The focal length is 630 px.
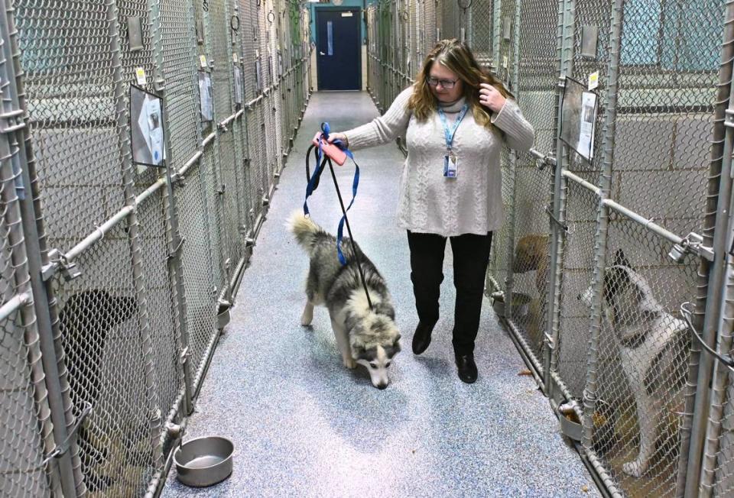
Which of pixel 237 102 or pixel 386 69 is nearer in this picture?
pixel 237 102

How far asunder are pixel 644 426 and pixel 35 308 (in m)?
1.96

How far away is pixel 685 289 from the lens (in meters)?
2.04

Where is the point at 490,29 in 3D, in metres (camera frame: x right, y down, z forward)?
(0.78, -1.39, 4.03)

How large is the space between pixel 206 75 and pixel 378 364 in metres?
1.84

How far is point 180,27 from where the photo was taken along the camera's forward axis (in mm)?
3010

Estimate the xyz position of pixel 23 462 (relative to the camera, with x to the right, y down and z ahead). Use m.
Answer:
(-0.79, 0.49, 1.46)

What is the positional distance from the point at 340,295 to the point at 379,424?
76 cm

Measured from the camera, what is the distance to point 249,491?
2.44 metres

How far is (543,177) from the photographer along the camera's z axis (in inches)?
126

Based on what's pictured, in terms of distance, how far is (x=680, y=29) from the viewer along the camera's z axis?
207 centimetres

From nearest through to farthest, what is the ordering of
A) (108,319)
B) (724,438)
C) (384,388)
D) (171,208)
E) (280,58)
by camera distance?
(724,438)
(108,319)
(171,208)
(384,388)
(280,58)

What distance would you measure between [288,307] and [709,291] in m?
2.98

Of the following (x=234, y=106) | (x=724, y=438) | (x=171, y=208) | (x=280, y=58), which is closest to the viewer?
(x=724, y=438)

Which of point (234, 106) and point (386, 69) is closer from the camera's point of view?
point (234, 106)

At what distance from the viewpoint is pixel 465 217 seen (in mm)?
2932

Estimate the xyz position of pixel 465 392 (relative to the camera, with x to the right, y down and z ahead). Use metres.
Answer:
(0.49, 0.72, 3.16)

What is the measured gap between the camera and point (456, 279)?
3.20 m

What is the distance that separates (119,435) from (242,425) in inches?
33.2

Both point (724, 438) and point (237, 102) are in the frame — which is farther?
point (237, 102)

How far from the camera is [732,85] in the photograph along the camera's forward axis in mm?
1487

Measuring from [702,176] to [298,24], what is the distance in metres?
12.0

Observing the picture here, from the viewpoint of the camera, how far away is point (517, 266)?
3.68 metres
